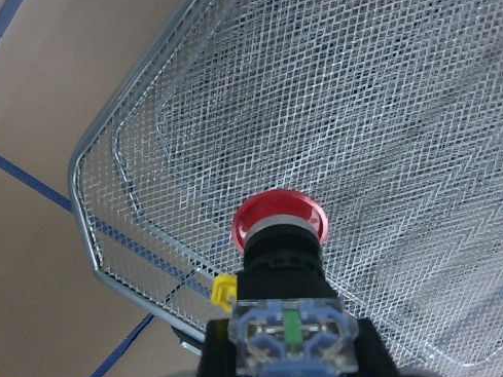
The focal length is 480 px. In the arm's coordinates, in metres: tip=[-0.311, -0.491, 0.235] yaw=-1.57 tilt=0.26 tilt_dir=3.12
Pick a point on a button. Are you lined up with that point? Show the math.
Button: pixel (283, 268)
Going straight down, the gripper lands at: (289, 346)
Offset right in the picture ≈ -0.002 m
Offset up in the picture ≈ 0.020 m
Picture right, in the arm's axes = (cos(yaw), sin(yaw)) = (cos(-1.57), sin(-1.57)) = (0.001, -1.000)
Picture up, in the arm's axes = (-sin(yaw), cos(yaw)) = (1.000, 0.001)
Move = offset right * picture right + offset up * picture up = -0.002 * (0.001, -1.000) + 0.020 * (1.000, 0.001) = (0.020, 0.002) m
Goal = tip + move = (-0.311, -0.491) + (0.020, 0.002) = (-0.291, -0.489) m
Distance to move = sqrt(0.020^2 + 0.002^2) = 0.02010 m
Lined up (within 0.02 m)? 0.02010 >= 0.02, so no
